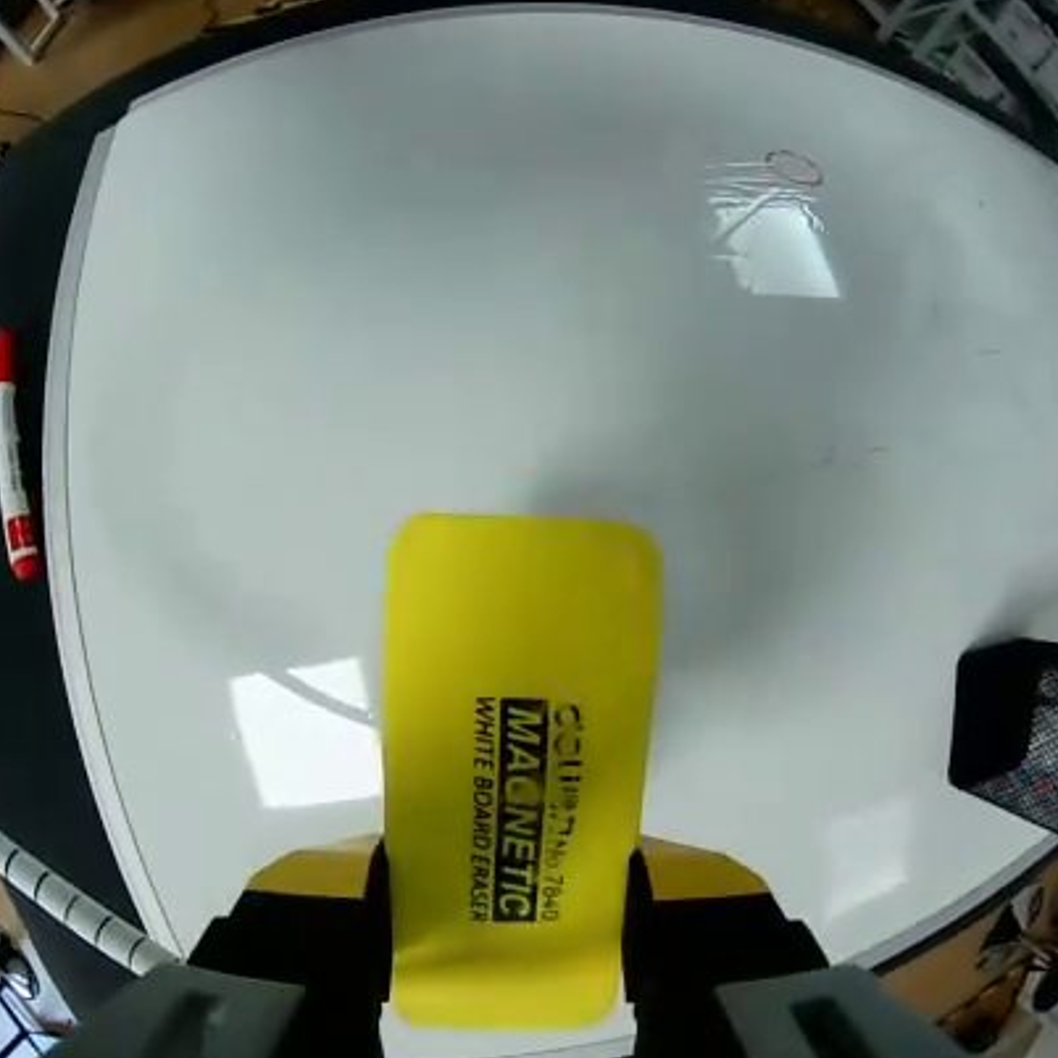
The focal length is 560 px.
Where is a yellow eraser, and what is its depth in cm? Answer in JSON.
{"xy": [522, 619], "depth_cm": 9.5}
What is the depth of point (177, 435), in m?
0.190
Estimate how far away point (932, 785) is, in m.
0.207
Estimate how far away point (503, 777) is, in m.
0.094
